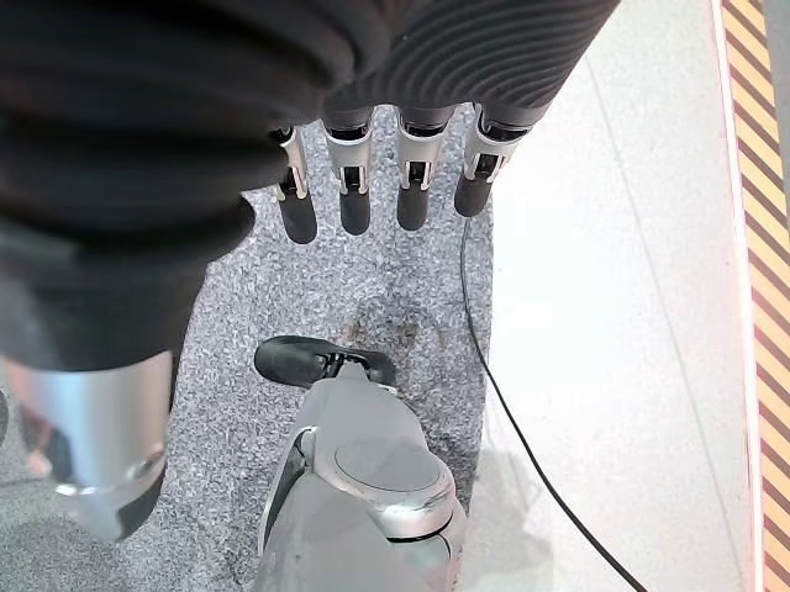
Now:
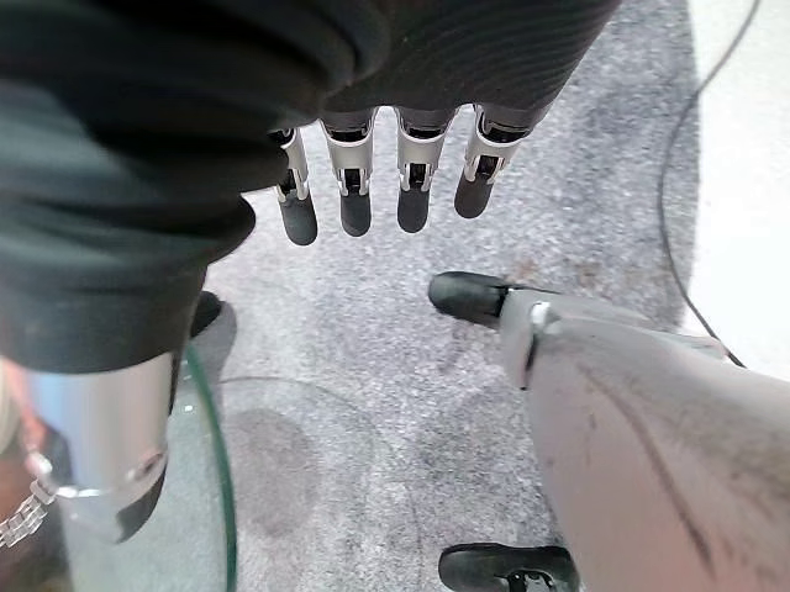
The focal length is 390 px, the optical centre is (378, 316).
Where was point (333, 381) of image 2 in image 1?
hidden
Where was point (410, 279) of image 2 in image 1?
[234, 346]
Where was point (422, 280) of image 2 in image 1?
[248, 347]
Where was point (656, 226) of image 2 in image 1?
[460, 290]
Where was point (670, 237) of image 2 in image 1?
[472, 300]
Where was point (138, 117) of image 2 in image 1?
on the gripper
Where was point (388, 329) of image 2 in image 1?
[210, 405]
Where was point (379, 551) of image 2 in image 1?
out of view
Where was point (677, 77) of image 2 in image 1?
hidden
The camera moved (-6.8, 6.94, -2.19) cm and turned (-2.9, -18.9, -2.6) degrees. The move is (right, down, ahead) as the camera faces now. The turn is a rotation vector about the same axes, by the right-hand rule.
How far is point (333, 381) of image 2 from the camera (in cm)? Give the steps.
Same point in image 1: hidden, so can't triangulate
Depth ≈ 67.9 cm
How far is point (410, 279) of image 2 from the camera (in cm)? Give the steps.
Same point in image 1: (234, 346)
Lens distortion: small
Corrected for the turn = (234, 346) rotated by (2.9, 18.9, 2.6) degrees = (368, 321)
Parallax in x = 368 - 410 = -42 px
Pixels from centre = 368 - 378 = -10 px
Depth = (focal length * move right - pixels from centre * move ahead) / parallax = (390 * (-6.8) - (-10) * (-2.19)) / (-42) = (-2652 - 21.9) / (-42) = -2673.9 / (-42) = 63.7 cm
